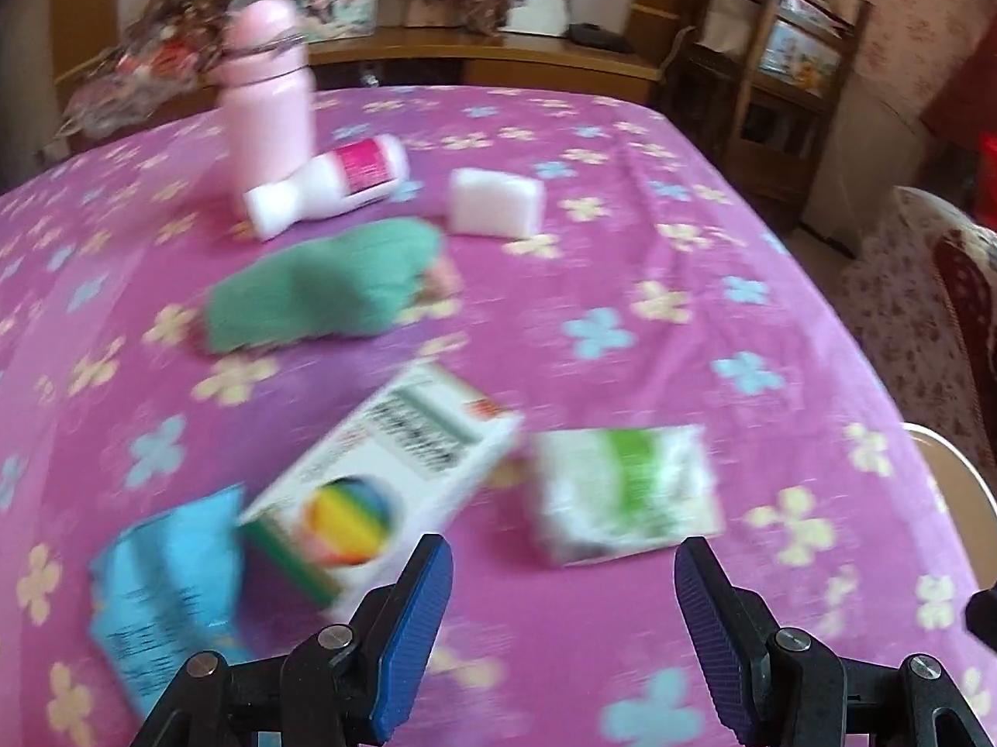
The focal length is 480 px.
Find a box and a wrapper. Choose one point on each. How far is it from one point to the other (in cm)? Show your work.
Box: pixel (382, 491), depth ~ 15.8 cm
Wrapper: pixel (626, 491), depth ~ 18.8 cm
Gap in the image plane ~ 8.8 cm
Depth gap = 18.8 - 15.8 = 3.0 cm
Total distance = sqrt(gap in the image plane**2 + depth gap**2) = sqrt(8.8**2 + 3.0**2) = 9.3 cm
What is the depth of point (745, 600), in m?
0.089
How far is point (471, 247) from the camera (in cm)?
29.3
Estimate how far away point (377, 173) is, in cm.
27.6
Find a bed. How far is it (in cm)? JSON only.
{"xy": [646, 361], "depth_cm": 26.0}
